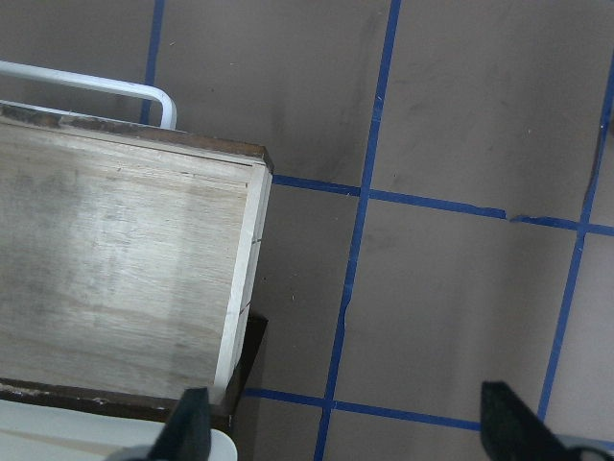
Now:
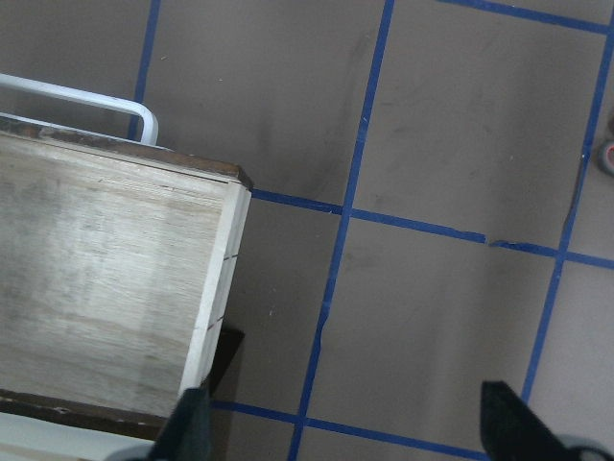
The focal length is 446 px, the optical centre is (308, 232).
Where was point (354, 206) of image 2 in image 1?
[372, 187]
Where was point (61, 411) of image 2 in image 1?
[100, 402]
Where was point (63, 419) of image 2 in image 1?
[102, 409]
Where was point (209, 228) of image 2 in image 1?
[232, 213]
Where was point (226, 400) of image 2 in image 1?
[254, 387]
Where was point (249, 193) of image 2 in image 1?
[271, 176]
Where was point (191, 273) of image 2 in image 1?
[216, 259]
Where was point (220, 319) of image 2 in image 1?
[248, 304]
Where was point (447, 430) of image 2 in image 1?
[473, 407]
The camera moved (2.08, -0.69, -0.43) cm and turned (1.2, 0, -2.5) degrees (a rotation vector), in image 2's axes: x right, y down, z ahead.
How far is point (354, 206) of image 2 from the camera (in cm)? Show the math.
Match in image 1: (372, 187)
Lens distortion: small
With the camera's turn undone = (372, 187) rotated by (-1.2, 0, 2.5) degrees = (374, 199)
Shift in x = 374 − 354 = 20 px
Pixels from centre = 374 − 308 = 66 px
Depth = (focal length × move right − pixels from centre × move ahead) / shift = (446 × 2.08 − 66 × (-0.43)) / 20 = (927.68 − (-28.38)) / 20 = 956.06 / 20 = 47.8 cm
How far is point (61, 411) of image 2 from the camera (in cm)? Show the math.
Match in image 1: (100, 402)
Lens distortion: small
With the camera's turn undone = (100, 402) rotated by (-1.2, 0, 2.5) degrees = (91, 403)
Shift in x = 91 − 61 = 30 px
Pixels from centre = 91 − 308 = -217 px
Depth = (focal length × move right − pixels from centre × move ahead) / shift = (446 × 2.08 − (-217) × (-0.43)) / 30 = (927.68 − 93.31) / 30 = 834.37 / 30 = 27.8 cm
